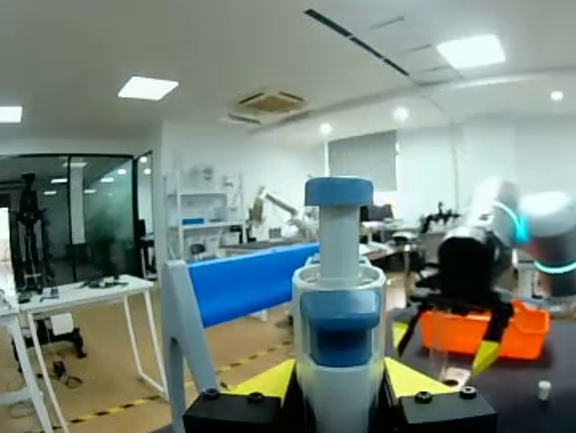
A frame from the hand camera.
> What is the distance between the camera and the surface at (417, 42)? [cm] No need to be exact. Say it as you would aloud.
Two hundred seventy-one centimetres
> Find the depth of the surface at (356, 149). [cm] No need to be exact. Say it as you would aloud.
Six hundred thirty-eight centimetres
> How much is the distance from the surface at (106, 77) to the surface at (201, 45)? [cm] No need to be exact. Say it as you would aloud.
One hundred twenty centimetres
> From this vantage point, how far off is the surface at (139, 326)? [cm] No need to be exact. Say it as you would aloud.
Three hundred twenty-four centimetres
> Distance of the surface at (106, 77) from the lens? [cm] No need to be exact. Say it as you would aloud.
Three hundred three centimetres
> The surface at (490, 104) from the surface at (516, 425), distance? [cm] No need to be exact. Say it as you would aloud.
Four hundred eighty-five centimetres
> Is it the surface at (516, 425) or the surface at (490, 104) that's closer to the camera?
The surface at (516, 425)
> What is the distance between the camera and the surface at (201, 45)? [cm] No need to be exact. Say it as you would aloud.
Two hundred seventy-five centimetres
